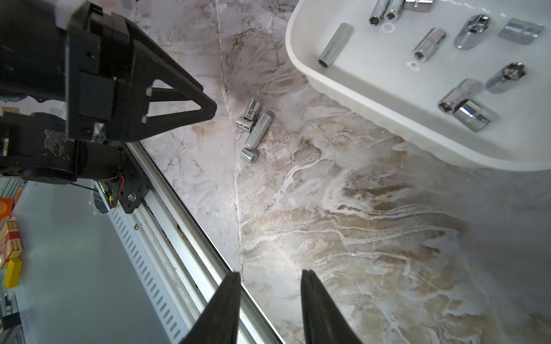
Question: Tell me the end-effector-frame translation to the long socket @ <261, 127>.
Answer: Go 0.6in left, 0.8in up and 7.9in forward.

